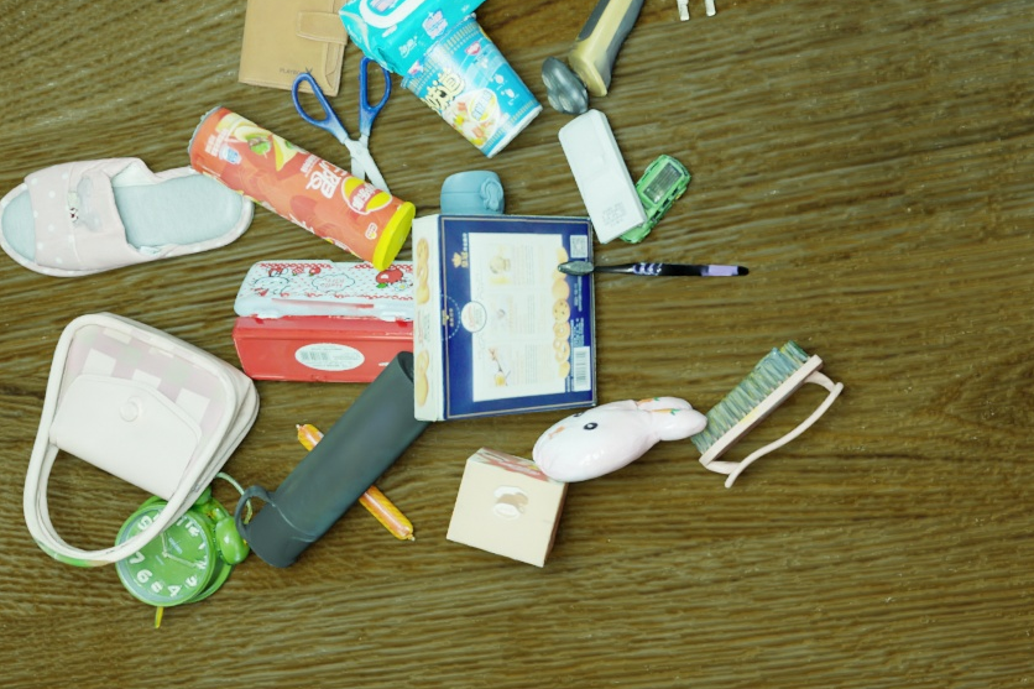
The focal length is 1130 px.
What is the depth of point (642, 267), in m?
1.050
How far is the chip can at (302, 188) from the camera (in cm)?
109.1
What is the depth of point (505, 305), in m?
1.012
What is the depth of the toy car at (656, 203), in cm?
107.7
